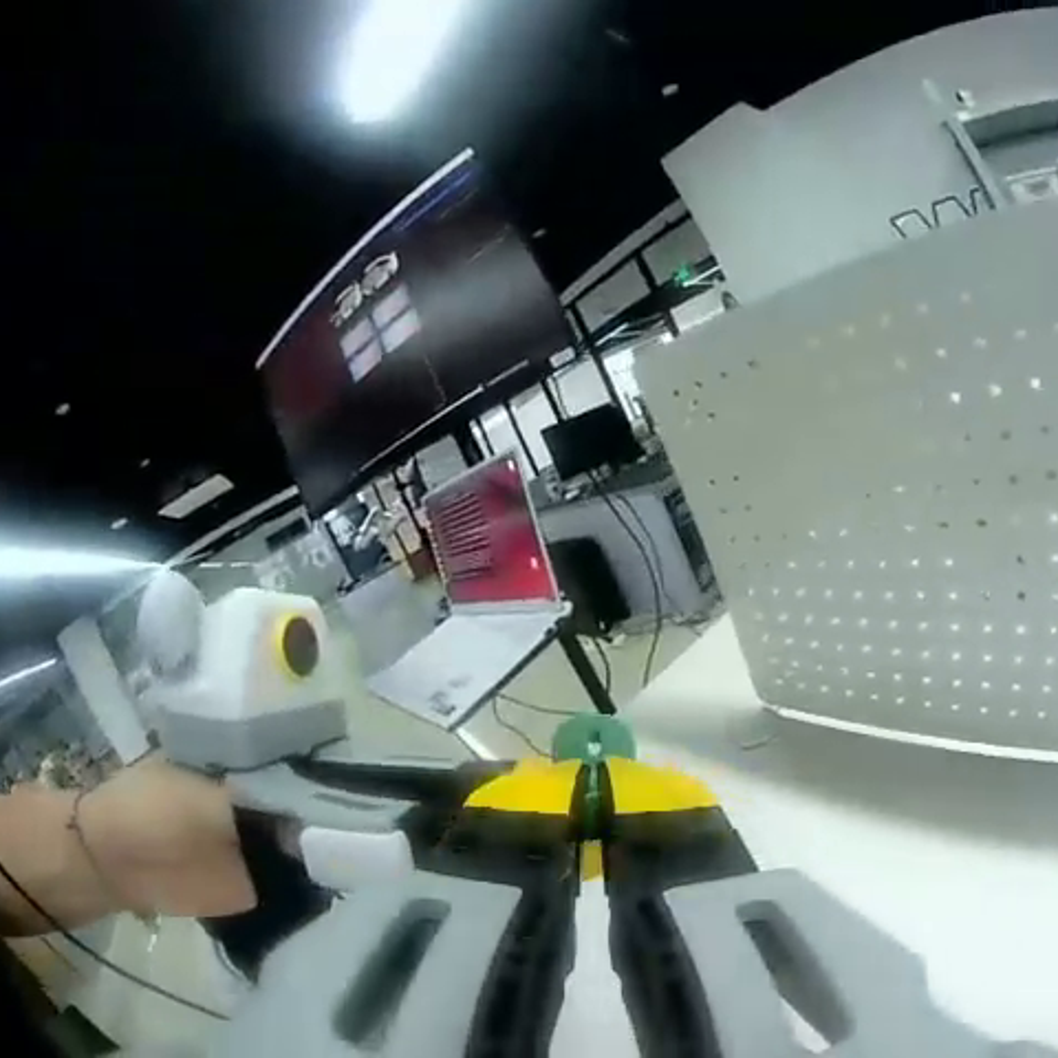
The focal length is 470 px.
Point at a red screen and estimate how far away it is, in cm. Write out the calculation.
Location: (490, 536)
Edges: (465, 474), (508, 610)
Apparent span = √((508 − 465)² + (610 − 474)²) = 143 px
Physical span ≈ 23.9 cm
Depth = focal length × physical span / apparent span = 470 × 23.9 / 143 = 78.6 cm
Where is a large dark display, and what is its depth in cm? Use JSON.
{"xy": [404, 331], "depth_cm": 57.7}
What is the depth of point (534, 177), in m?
2.198
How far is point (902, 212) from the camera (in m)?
1.546
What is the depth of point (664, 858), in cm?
6.3
